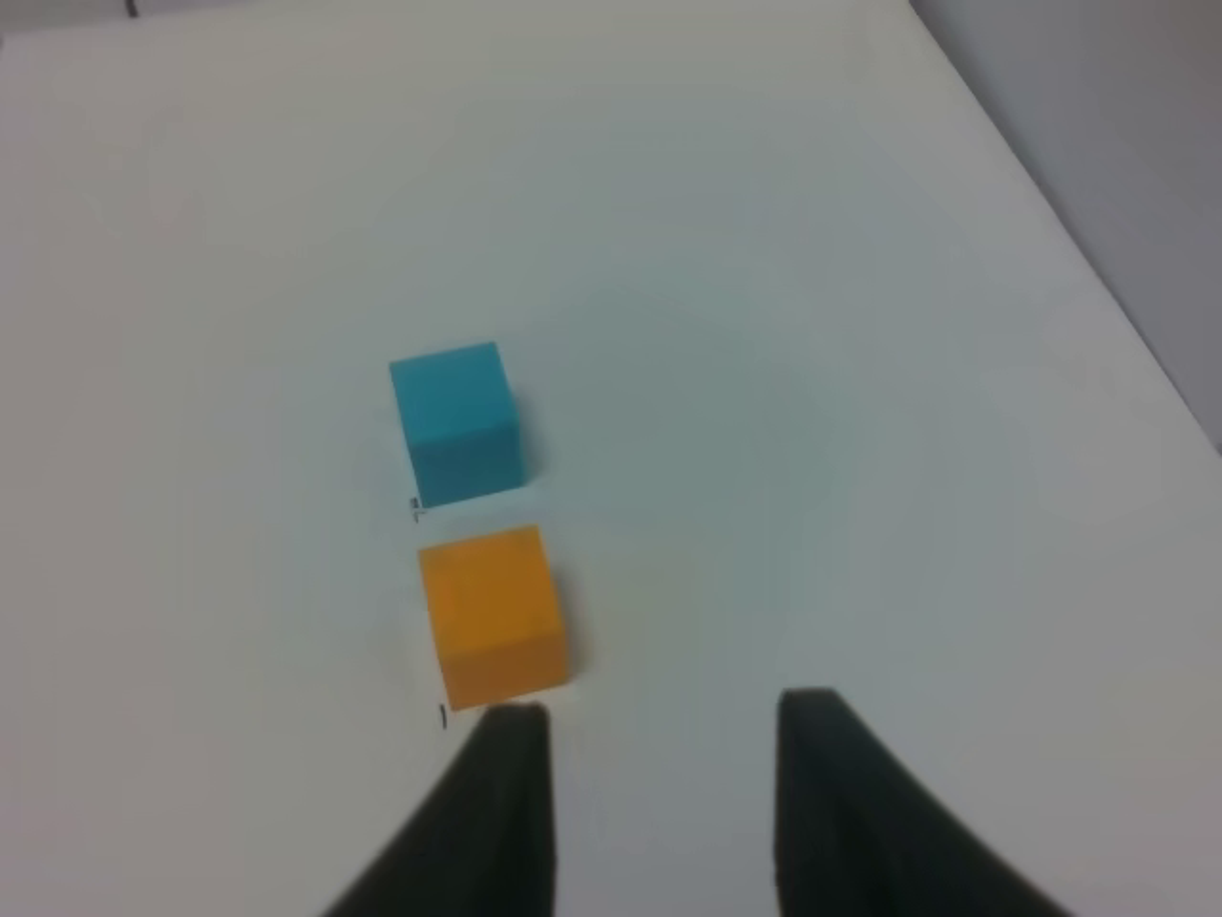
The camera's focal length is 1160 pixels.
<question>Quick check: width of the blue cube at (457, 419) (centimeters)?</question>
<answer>4.1</answer>
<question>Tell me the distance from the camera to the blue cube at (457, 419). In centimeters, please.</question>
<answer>41.7</answer>
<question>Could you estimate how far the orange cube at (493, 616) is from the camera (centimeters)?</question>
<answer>36.8</answer>
